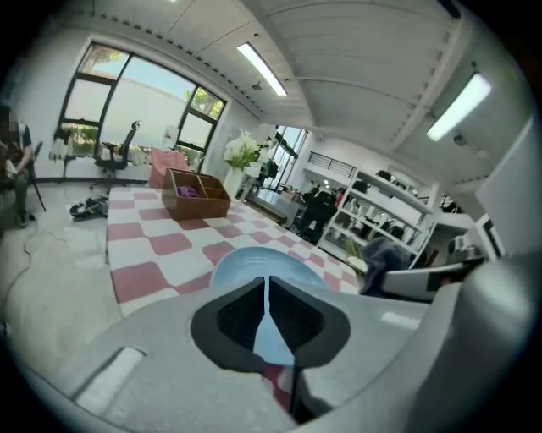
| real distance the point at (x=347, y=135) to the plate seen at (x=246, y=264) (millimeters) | 3495 |
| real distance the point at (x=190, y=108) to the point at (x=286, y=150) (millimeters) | 4015 |
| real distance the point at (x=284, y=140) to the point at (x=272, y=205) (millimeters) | 3176 |
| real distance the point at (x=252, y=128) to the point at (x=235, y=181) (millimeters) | 3912 |
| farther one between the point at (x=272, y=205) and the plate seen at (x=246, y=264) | point at (x=272, y=205) |
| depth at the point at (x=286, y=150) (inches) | 205.8 |
